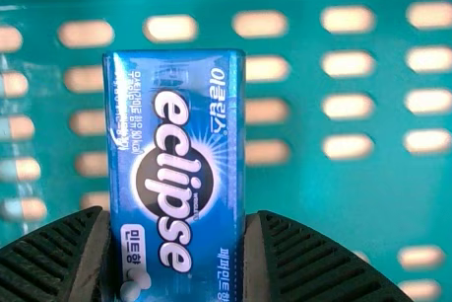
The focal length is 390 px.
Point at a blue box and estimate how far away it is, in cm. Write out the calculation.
Pixel: (175, 103)
Opposite edges: (111, 185), (244, 183)
Span in the image = √((244 - 111)² + (185 - 183)²) = 133 px
Physical span ≈ 3.8 cm
Depth = focal length · physical span / span in the image = 390 · 3.8 / 133 = 11.1 cm
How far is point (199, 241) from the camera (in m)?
0.11
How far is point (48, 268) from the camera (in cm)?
9.2
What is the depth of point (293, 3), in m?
0.16
